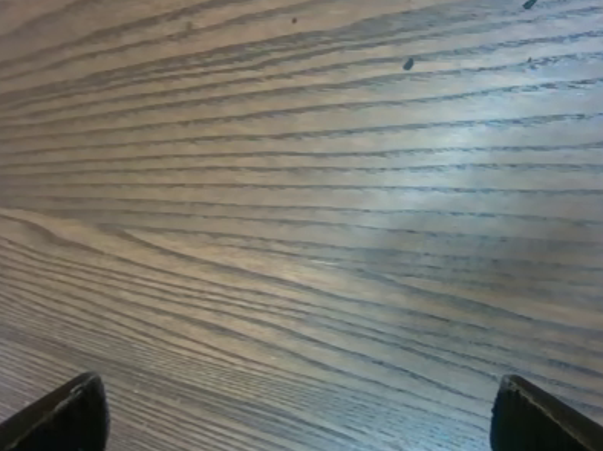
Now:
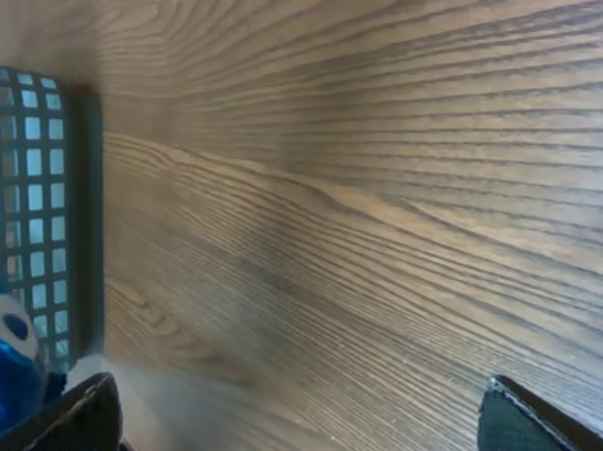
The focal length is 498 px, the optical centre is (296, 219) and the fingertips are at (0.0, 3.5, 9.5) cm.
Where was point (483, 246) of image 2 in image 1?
[192, 266]
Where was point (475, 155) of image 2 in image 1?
[177, 180]
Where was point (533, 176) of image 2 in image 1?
[225, 197]
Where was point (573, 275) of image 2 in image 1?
[264, 284]
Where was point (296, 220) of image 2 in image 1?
[15, 260]
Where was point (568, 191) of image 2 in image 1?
[253, 209]
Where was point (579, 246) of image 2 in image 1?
[266, 257]
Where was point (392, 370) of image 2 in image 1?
[125, 403]
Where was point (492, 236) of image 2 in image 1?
[198, 255]
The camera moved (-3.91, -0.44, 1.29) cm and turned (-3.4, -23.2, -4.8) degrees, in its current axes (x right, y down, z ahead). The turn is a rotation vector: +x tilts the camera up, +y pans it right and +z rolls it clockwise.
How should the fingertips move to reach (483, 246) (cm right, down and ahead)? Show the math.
Same point in image 1: (192, 266)
Lens distortion: small
Corrected for the turn = (192, 266) rotated by (3.4, 23.2, 4.8) degrees = (394, 236)
Parallax in x = 394 - 483 = -89 px
Pixels from centre = 394 - 296 = 98 px
Depth = (focal length * move right - pixels from centre * move ahead) / parallax = (498 * (-3.91) - 98 * 1.29) / (-89) = (-1947.18 - 126.42) / (-89) = -2073.6 / (-89) = 23.3 cm
Right of the camera = (x - centre x) * depth / focal length = (483 - 296) * 23.3 / 498 = 8.7 cm
Down from the camera = (y - centre y) * depth / focal length = (246 - 219) * 23.3 / 498 = 1.3 cm
Offset = (right, down, depth) - fingertips = (8.7, 1.3, 23.3) - (0.0, 3.5, 9.5) = (8.7, -2.2, 13.8) cm
Would closing now pinch that exact spot? no
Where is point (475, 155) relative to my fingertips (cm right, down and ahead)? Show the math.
Same point in image 1: (177, 180)
Lens distortion: small
Corrected for the turn = (177, 180) rotated by (3.4, 23.2, 4.8) degrees = (386, 149)
Parallax in x = 386 - 475 = -89 px
Pixels from centre = 386 - 296 = 90 px
Depth = (focal length * move right - pixels from centre * move ahead) / parallax = (498 * (-3.91) - 90 * 1.29) / (-89) = (-1947.18 - 116.1) / (-89) = -2063.28 / (-89) = 23.2 cm
Right of the camera = (x - centre x) * depth / focal length = (475 - 296) * 23.2 / 498 = 8.3 cm
Down from the camera = (y - centre y) * depth / focal length = (155 - 219) * 23.2 / 498 = -3.0 cm
Offset = (right, down, depth) - fingertips = (8.3, -3.0, 23.2) - (0.0, 3.5, 9.5) = (8.3, -6.5, 13.7) cm
Would closing now pinch that exact spot? no
